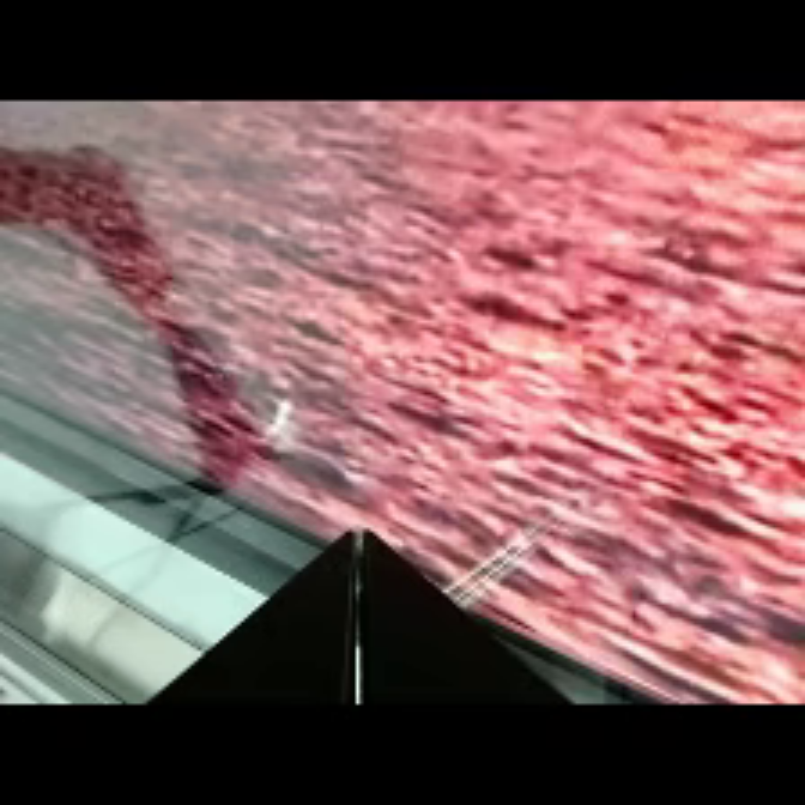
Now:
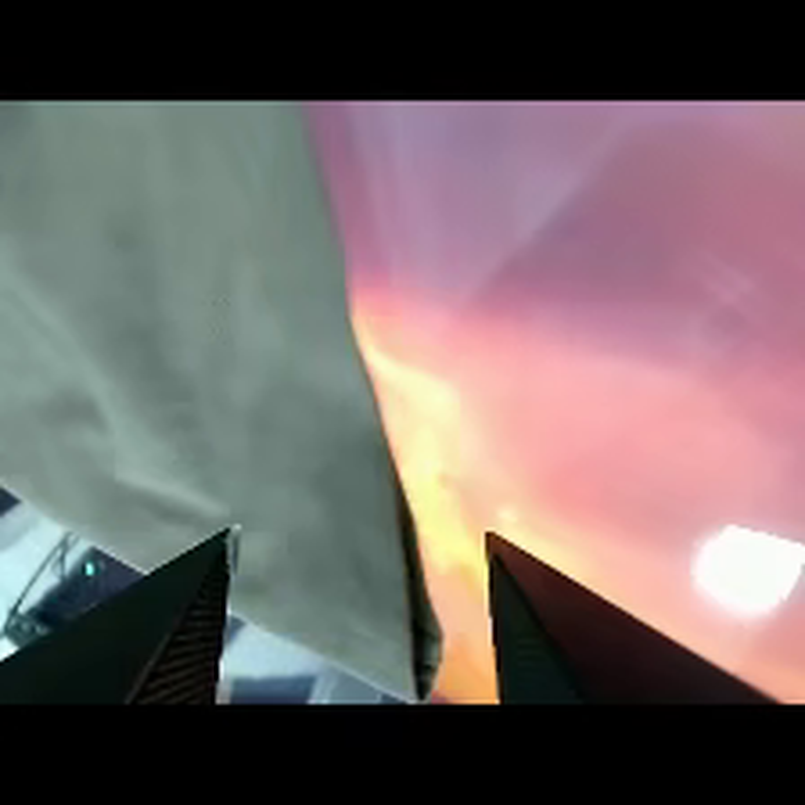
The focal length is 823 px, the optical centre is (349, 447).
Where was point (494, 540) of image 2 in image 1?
on the gripper
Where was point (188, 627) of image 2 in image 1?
on the gripper
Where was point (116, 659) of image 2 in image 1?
on the gripper
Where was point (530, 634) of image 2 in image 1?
on the gripper
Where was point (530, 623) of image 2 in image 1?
on the gripper
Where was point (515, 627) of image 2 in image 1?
on the gripper
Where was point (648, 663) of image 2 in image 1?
on the gripper
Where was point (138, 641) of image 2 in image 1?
on the gripper
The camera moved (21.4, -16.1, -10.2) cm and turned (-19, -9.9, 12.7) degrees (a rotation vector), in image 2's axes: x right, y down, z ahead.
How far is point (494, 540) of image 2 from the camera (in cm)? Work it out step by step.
Same point in image 1: it moves with the camera, so can't triangulate
Depth by eye: about 16.2 cm
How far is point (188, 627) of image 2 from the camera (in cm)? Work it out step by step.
Same point in image 1: it moves with the camera, so can't triangulate
Depth by eye: about 13.3 cm
